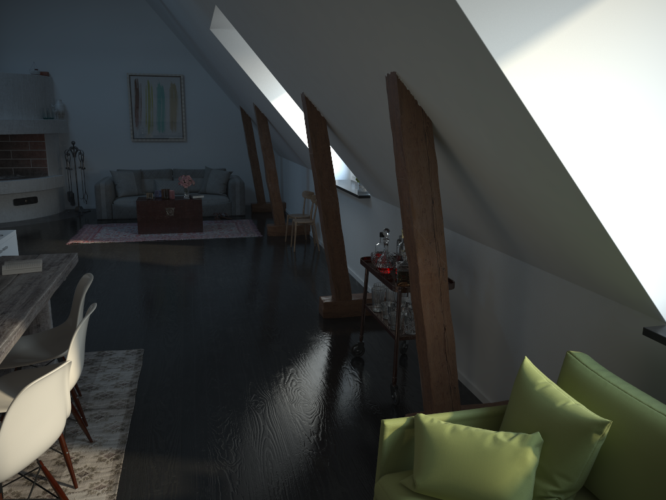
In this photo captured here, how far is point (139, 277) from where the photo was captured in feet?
20.1

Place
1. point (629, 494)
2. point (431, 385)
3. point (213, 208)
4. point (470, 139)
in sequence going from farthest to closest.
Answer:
point (213, 208)
point (431, 385)
point (470, 139)
point (629, 494)

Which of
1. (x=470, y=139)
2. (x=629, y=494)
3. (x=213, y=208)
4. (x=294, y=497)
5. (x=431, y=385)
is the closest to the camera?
(x=629, y=494)

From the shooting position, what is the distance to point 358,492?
8.67 ft

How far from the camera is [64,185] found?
10.1 m

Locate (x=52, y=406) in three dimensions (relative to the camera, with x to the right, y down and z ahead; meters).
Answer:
(-1.03, 0.57, 2.11)

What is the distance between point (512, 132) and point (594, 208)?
38 cm

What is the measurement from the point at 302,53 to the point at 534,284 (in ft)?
6.49

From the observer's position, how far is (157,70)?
1037cm

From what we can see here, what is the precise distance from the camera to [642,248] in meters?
2.01

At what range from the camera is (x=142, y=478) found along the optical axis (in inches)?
107

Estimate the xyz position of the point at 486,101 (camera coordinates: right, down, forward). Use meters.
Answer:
(0.53, -0.51, 1.98)

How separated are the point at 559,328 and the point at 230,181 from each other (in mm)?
7865

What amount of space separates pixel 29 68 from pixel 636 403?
10.8 metres

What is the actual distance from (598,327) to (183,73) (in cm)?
956

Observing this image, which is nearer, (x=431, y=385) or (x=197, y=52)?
(x=431, y=385)

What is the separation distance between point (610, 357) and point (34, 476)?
2.66 meters

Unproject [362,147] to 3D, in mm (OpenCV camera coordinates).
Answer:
(216, -747, 4206)

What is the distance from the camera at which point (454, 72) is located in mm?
2019

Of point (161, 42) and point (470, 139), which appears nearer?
point (470, 139)

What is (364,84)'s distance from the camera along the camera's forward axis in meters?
3.01

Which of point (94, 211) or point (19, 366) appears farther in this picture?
point (94, 211)

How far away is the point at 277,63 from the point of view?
14.8ft
